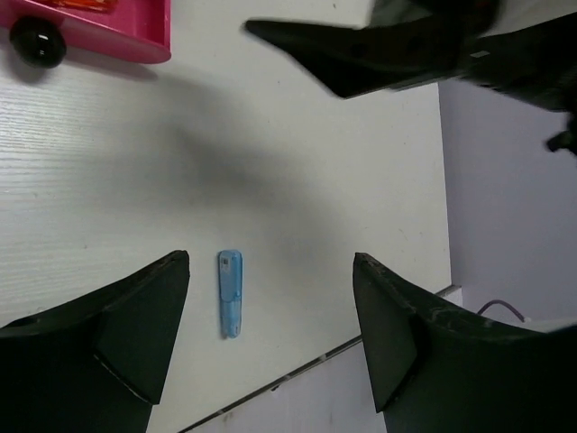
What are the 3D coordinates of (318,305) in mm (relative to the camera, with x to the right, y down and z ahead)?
(47, 110, 454)

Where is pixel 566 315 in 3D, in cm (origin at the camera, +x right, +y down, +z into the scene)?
(57.0, 19.1, 70.1)

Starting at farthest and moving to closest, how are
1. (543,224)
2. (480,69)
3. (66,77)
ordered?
1. (543,224)
2. (66,77)
3. (480,69)

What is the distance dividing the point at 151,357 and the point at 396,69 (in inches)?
6.82

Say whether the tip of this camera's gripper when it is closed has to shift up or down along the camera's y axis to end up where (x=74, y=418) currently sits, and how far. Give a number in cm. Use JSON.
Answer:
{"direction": "down", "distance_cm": 2.5}

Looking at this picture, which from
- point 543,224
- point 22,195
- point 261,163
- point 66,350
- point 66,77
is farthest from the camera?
point 543,224

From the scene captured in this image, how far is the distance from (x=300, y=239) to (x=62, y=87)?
283mm

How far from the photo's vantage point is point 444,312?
8.2 cm

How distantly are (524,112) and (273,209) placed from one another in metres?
0.635

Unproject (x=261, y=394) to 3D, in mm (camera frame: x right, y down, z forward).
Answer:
(-21, 187, 377)

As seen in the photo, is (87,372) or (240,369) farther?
(240,369)

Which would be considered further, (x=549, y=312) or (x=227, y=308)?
(x=549, y=312)

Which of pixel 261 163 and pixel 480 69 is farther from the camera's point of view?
pixel 261 163

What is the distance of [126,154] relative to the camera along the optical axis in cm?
28.7

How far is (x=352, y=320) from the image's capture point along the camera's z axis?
506 millimetres

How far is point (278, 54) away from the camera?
418 millimetres

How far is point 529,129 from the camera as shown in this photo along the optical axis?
0.717 meters

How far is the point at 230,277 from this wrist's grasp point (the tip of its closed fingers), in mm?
196

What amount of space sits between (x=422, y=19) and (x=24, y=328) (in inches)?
7.21

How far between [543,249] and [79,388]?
2.844 ft

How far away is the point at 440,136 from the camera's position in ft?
2.561

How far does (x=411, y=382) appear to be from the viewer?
80 millimetres

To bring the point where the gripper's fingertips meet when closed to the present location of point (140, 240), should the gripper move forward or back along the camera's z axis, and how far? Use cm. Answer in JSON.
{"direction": "forward", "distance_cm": 14.3}

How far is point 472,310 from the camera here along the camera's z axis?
820mm

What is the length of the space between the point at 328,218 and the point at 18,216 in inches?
13.37

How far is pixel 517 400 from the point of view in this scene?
4.9 cm

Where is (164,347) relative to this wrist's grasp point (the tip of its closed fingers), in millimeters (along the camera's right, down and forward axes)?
(-35, 27, -29)
